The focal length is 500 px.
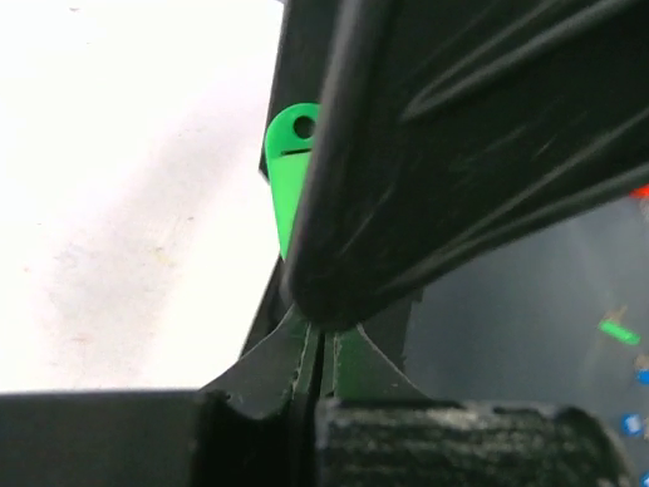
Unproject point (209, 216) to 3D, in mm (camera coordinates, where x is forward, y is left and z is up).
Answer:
(496, 114, 27)

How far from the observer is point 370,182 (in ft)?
0.214

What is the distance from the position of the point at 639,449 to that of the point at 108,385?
0.553m

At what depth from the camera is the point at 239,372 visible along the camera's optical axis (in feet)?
0.284

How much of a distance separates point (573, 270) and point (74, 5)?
2.243ft

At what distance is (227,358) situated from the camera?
43.8 centimetres

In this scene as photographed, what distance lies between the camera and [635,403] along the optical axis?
1.838 ft

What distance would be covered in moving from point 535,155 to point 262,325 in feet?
1.375

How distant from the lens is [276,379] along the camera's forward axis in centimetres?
8.2

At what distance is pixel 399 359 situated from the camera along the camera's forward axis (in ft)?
1.611

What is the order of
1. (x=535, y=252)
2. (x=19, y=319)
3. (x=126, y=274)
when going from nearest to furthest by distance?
(x=19, y=319), (x=126, y=274), (x=535, y=252)

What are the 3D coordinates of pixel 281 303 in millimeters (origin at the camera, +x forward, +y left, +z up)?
(481, 41, -58)

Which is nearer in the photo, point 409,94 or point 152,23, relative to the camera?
point 409,94

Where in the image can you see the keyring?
(288,176)

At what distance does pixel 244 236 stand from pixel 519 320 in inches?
12.89

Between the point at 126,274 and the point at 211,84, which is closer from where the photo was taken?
the point at 126,274

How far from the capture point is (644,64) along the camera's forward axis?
2.31 inches

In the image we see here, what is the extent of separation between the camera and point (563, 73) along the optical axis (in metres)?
0.060
